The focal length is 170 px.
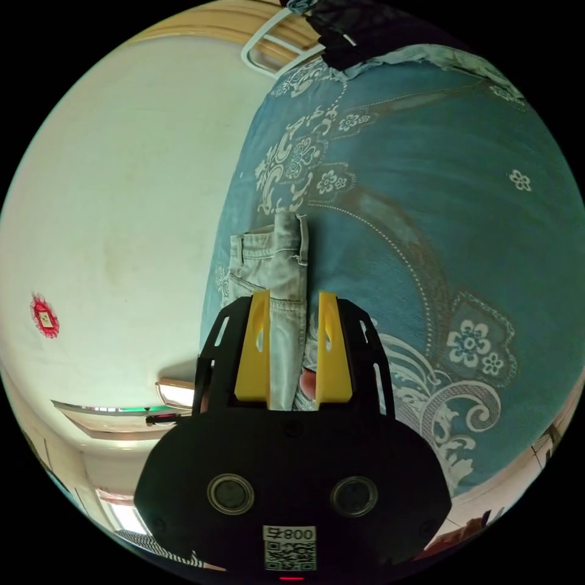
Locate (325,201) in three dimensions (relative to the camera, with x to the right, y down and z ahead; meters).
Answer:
(0.046, -0.148, 0.237)

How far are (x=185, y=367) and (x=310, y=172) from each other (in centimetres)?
142.0

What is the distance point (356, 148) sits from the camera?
18.3 cm

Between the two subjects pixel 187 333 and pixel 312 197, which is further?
pixel 187 333

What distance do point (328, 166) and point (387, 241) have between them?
171 millimetres

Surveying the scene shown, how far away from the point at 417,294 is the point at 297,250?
0.174m

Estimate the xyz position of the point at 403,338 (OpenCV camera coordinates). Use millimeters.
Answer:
(113, 43, 152)

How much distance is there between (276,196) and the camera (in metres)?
0.345

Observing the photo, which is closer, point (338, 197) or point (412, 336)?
point (412, 336)

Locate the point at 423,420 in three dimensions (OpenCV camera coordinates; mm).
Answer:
(137, 132, 121)

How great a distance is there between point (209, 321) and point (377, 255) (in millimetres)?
830

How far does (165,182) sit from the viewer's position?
0.523 m

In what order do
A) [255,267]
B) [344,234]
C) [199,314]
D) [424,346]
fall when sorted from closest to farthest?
[424,346] → [344,234] → [255,267] → [199,314]

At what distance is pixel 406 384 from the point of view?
5.70 inches

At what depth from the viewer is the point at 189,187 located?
59.3 centimetres

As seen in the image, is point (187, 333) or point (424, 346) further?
point (187, 333)

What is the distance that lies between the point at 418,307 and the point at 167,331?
1.202 m

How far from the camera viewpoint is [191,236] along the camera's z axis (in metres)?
0.713

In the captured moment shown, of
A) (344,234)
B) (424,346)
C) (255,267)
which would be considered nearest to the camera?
(424,346)

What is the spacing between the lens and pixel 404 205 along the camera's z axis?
14.6 centimetres

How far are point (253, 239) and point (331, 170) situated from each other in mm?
216

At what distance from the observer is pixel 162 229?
625mm

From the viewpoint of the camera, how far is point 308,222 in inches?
10.44
